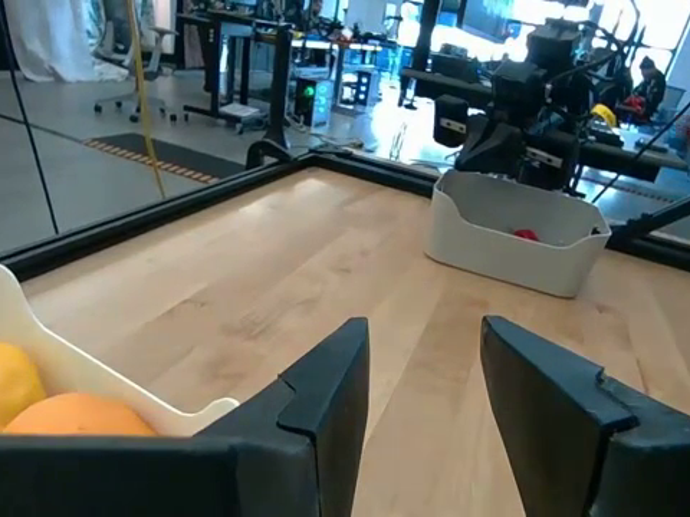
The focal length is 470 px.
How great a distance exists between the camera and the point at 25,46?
4.691 metres

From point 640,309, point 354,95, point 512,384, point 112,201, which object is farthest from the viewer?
point 354,95

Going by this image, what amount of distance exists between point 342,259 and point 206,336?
187 mm

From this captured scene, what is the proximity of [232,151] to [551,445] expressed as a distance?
157.99 inches

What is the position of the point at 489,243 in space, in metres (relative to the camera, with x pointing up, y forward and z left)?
(0.016, 0.490, -0.155)

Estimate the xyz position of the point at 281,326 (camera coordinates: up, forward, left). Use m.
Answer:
(-0.054, 0.374, 0.050)

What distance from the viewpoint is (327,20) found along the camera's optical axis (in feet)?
15.191

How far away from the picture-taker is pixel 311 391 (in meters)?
0.069

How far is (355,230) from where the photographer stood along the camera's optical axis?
22.52 inches

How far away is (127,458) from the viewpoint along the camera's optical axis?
0.036 meters

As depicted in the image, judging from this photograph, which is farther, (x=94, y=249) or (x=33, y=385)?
(x=94, y=249)

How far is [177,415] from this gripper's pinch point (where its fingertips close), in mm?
140

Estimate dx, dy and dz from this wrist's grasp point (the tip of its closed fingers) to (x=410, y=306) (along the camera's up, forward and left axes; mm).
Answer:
(-25, 322, -43)

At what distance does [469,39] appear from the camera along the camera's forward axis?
1235mm

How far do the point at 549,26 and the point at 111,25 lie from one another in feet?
17.863

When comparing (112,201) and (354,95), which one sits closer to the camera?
(112,201)

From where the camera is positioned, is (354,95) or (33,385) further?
(354,95)

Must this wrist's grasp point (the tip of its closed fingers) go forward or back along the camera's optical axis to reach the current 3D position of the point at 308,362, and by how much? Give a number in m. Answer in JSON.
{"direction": "back", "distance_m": 0.029}

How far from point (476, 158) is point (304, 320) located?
11.00 inches

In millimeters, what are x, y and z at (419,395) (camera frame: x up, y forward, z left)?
(-97, 323, -52)

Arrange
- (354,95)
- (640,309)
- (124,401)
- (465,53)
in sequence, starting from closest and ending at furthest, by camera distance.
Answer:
1. (124,401)
2. (640,309)
3. (465,53)
4. (354,95)

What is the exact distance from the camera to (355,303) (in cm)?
42.2

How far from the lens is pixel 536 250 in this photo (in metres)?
0.476

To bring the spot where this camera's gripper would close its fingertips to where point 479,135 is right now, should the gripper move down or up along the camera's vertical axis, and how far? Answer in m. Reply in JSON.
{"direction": "up", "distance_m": 0.163}

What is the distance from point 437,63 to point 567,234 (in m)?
0.902

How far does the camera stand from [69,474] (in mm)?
36

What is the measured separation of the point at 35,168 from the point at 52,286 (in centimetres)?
308.5
